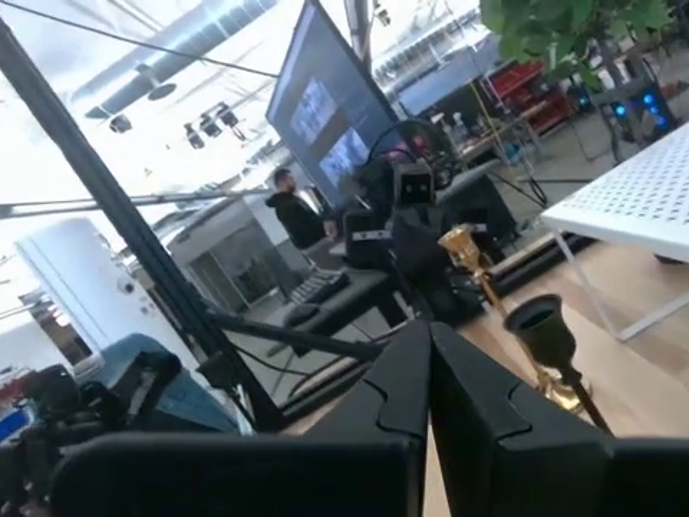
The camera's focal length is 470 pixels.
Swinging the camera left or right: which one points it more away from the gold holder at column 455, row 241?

left

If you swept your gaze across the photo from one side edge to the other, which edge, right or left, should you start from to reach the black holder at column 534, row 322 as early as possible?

right

